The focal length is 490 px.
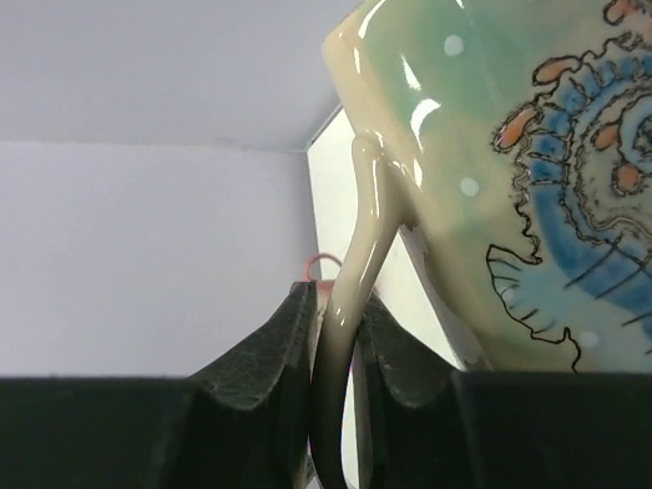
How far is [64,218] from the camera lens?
0.857 m

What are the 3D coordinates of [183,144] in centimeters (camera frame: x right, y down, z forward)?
(-27.5, -19.5, 95.5)

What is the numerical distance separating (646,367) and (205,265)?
886 mm

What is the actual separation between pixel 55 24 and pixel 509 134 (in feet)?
2.165

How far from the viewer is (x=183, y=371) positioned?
0.873m

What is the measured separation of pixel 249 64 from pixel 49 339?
0.544 meters

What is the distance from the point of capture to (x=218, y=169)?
98.4 cm

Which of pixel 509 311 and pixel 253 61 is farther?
pixel 253 61

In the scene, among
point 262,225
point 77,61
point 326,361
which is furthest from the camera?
point 262,225

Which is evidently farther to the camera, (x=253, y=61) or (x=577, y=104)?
(x=253, y=61)

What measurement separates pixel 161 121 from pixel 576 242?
860 mm

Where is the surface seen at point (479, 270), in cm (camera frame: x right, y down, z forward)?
(3.2, 0.5, 10.1)

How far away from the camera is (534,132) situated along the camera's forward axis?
89mm

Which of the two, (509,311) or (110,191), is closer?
(509,311)

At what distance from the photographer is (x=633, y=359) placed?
0.304ft

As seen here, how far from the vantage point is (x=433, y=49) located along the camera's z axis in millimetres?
92

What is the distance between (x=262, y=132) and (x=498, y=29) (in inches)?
35.16

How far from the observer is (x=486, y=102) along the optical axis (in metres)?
0.090

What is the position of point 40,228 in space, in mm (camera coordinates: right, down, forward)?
(-482, -27, 840)

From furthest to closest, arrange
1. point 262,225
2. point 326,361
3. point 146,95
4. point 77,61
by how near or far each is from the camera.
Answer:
point 262,225, point 146,95, point 77,61, point 326,361

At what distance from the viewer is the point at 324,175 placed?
93.8cm

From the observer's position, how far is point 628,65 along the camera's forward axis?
0.088m

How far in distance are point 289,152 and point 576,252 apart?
3.243 feet
